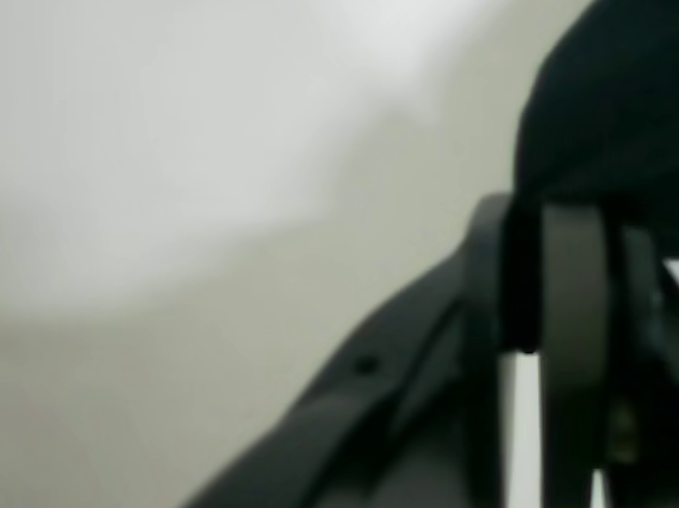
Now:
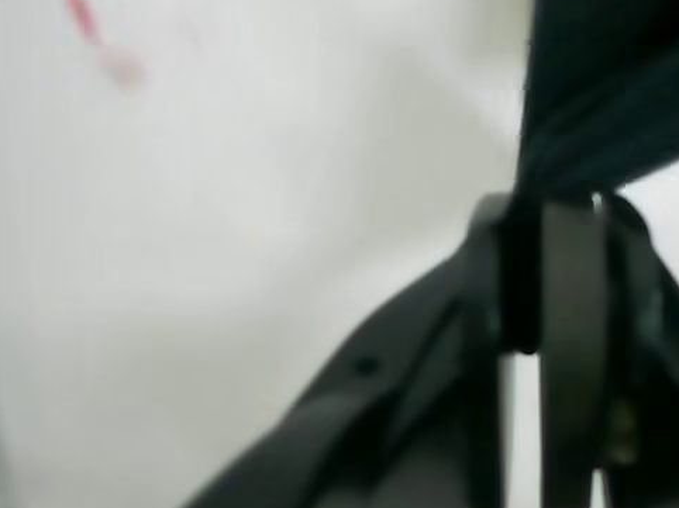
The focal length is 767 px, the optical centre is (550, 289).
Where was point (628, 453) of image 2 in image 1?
on the gripper
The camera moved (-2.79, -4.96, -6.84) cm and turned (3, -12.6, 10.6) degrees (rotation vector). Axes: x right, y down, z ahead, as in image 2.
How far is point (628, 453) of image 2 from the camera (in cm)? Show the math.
Match in image 1: it moves with the camera, so can't triangulate
Depth: about 9.6 cm
